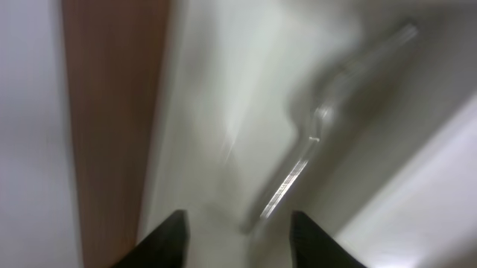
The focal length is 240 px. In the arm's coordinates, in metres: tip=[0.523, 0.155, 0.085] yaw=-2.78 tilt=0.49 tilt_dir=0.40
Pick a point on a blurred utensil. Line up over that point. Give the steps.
Blurred utensil: pixel (294, 175)
Spot straight below the gripper: (296, 137)
Offset right in the picture ≈ 0.002 m
Offset up in the picture ≈ -0.031 m
Picture right, in the arm's axes = (cos(yaw), sin(yaw)) = (cos(-2.78), sin(-2.78)) = (-0.935, -0.354)
Picture up, in the arm's axes = (-sin(yaw), cos(yaw)) = (0.354, -0.935)
Move = offset right × picture right + offset up × picture up = 0.002 × (-0.935, -0.354) + (-0.031) × (0.354, -0.935) = (-0.013, 0.028) m
Target = tip + move = (0.523, 0.155) + (-0.013, 0.028) = (0.510, 0.183) m
Length of the move = √((-0.013)² + 0.028²) = 0.031 m
Lined up already (within 0.02 m)? 0.031 ≥ 0.02, so no
